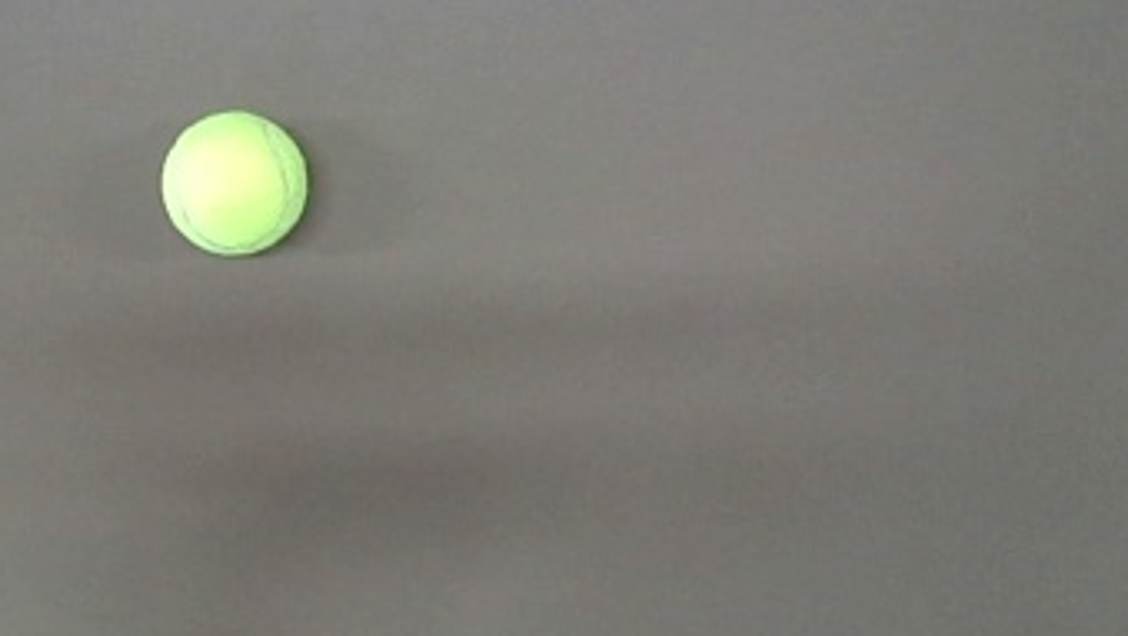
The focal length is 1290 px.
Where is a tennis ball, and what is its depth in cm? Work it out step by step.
Position in the image: (234, 171)
Endpoints: (164, 183), (307, 183)
Span in the image = 307 − 164 = 143 px
Actual span ≈ 6.5 cm
Distance = focal length × actual span / span in the image = 1290 × 6.5 / 143 = 58.6 cm
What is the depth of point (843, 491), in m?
0.66
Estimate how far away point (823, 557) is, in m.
0.67
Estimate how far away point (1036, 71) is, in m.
0.62
